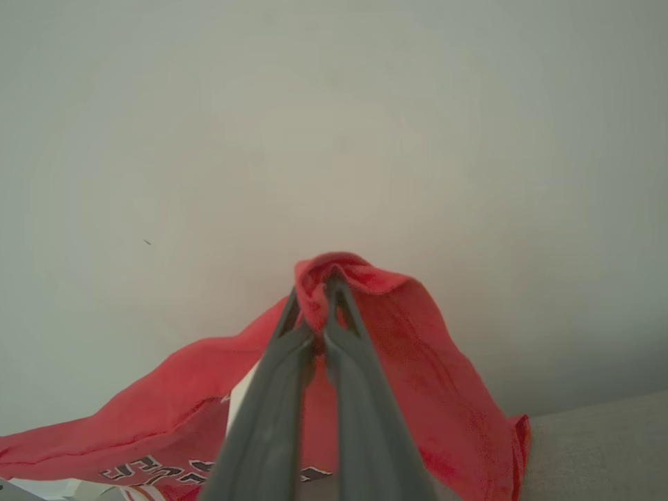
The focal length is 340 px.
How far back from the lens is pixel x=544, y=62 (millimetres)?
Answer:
205 mm or so.
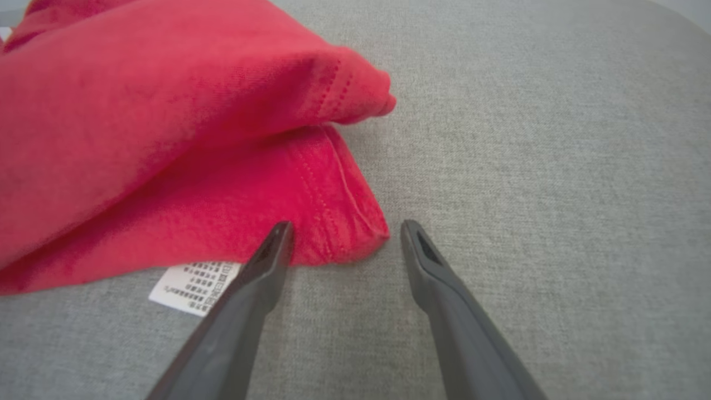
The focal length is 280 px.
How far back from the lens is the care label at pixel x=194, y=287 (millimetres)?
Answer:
93 mm or so.
